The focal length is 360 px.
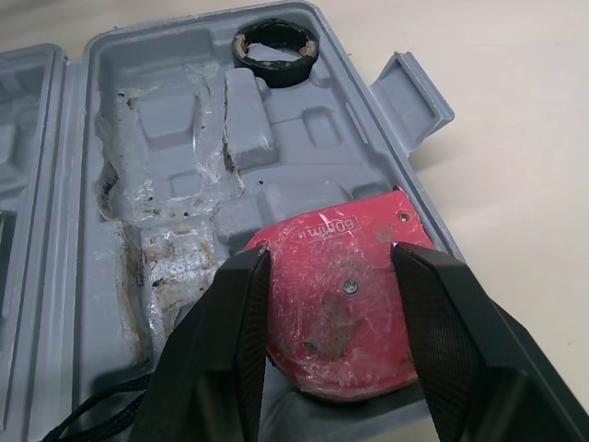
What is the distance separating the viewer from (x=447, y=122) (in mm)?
132

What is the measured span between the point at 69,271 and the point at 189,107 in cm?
9.0

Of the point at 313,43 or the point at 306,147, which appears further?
the point at 313,43

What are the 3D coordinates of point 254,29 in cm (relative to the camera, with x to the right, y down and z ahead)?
(-2.2, -10.4, 19.4)

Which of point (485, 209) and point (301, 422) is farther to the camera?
point (485, 209)

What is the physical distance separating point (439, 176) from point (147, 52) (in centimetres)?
16.1

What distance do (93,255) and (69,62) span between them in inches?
4.66

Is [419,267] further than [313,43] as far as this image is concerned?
No

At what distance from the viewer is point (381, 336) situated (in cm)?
9.7

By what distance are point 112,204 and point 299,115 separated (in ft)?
0.283

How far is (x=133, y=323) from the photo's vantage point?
0.109m

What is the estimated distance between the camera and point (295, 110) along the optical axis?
6.50 inches

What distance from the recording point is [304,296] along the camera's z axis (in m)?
0.103

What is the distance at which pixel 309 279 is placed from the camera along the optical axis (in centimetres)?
10.6

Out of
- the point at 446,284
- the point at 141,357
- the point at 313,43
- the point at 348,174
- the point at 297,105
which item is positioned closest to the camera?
the point at 446,284

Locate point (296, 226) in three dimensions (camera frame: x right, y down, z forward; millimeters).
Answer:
(0, 1, 116)

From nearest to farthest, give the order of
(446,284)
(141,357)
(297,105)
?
1. (446,284)
2. (141,357)
3. (297,105)

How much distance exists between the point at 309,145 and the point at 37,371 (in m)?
0.119

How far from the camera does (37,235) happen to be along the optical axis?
0.120 m

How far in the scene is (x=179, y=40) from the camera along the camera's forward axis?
7.63 inches

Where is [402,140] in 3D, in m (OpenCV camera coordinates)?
(0.043, -0.033, 0.147)

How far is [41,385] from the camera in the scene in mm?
96

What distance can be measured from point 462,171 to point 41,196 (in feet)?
0.549
